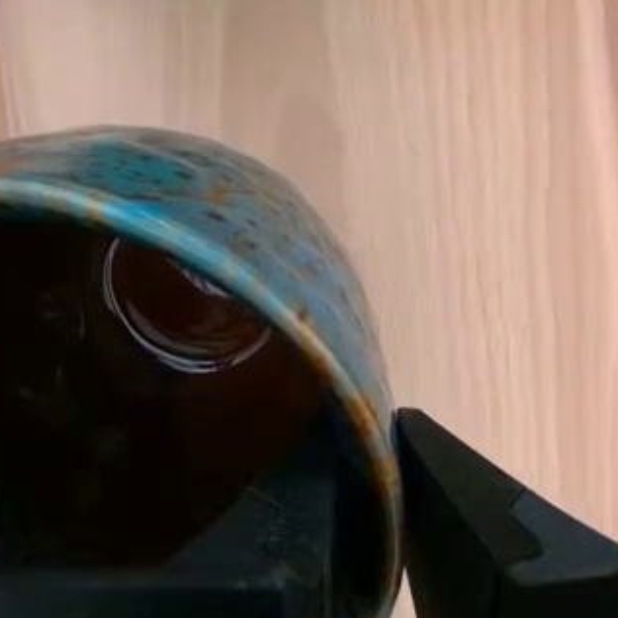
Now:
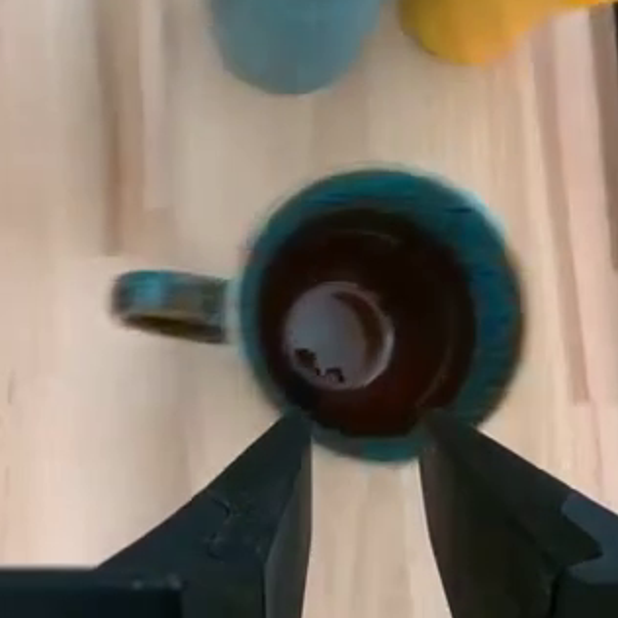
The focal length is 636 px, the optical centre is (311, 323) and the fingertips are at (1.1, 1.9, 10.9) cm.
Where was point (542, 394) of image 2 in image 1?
[605, 399]
